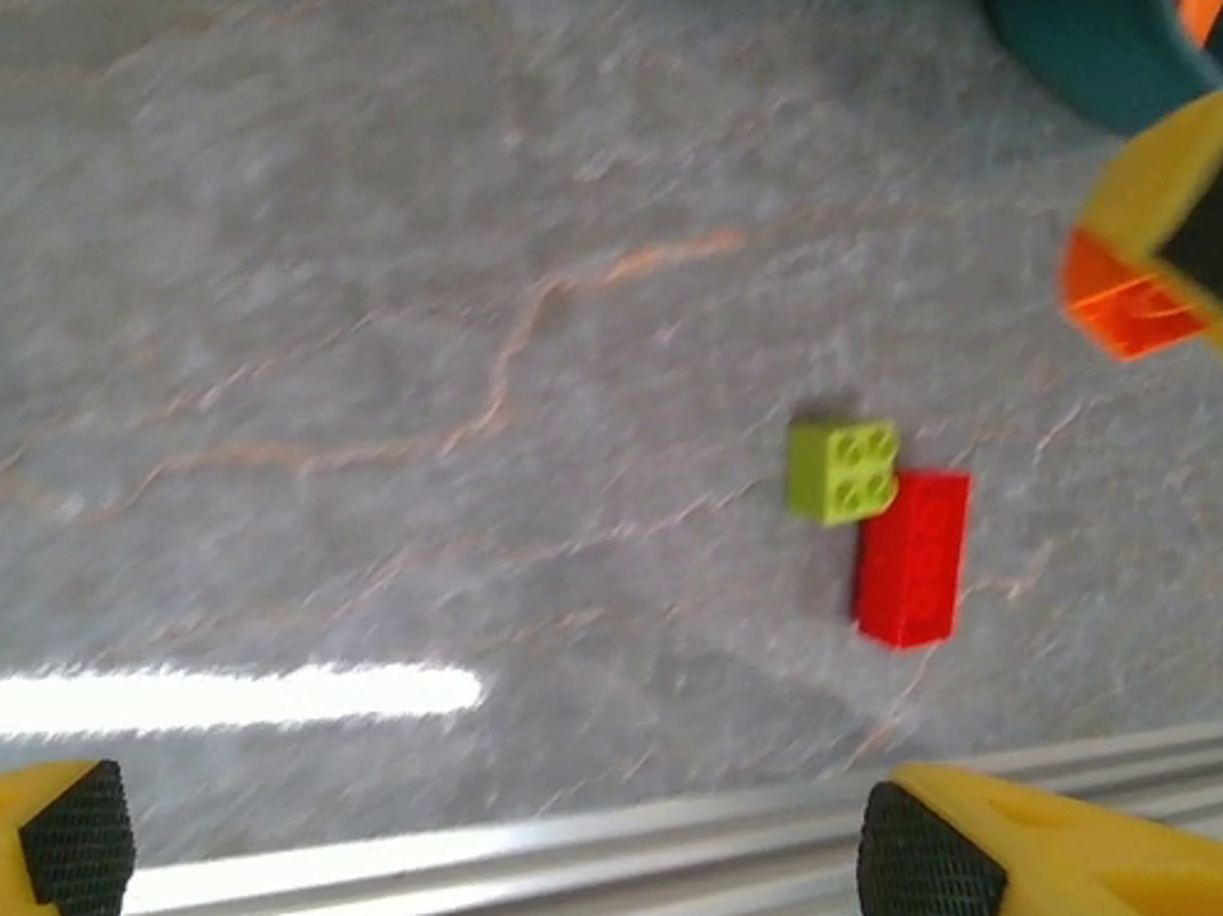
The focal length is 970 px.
**To grasp the green square brick near (842, 459), what opening width is needed?**
3.6 centimetres

